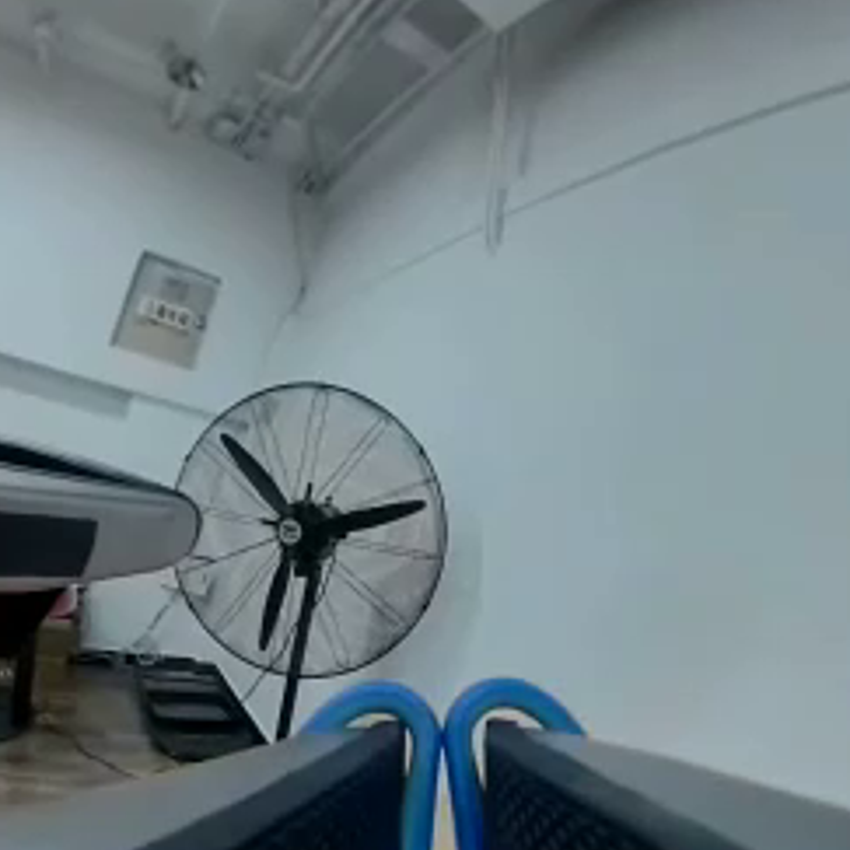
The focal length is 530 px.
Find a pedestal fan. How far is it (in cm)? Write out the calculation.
Pixel: (309, 575)
Edges: (226, 412), (388, 649)
Size in the image = sqrt((388 - 226)^2 + (649 - 412)^2) = 287 px
True size: about 73.2 cm
Distance = focal length * true size / size in the image = 530 * 73.2 / 287 = 135.2 cm
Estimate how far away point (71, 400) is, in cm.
222.0
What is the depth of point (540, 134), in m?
1.52
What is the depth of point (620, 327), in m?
1.11
